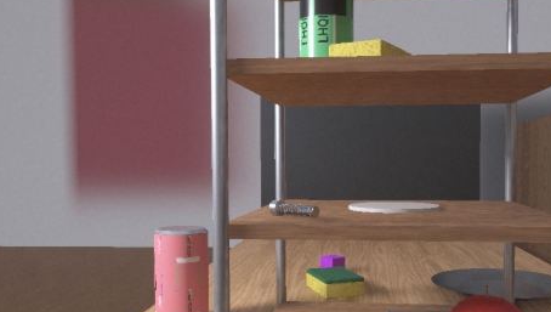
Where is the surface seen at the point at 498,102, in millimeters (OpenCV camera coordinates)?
(286, -68, 713)

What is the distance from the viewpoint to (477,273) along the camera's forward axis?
947 mm

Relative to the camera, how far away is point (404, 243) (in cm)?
137.9

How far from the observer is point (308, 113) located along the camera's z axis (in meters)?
1.82

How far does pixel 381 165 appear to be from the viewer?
1.79 meters

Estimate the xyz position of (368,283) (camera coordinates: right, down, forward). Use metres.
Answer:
(0.156, 0.215, 0.936)

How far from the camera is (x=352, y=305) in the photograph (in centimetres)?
74.8

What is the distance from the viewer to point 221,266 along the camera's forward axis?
0.48m

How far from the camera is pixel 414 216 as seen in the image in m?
0.54

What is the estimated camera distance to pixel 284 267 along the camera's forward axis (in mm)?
776
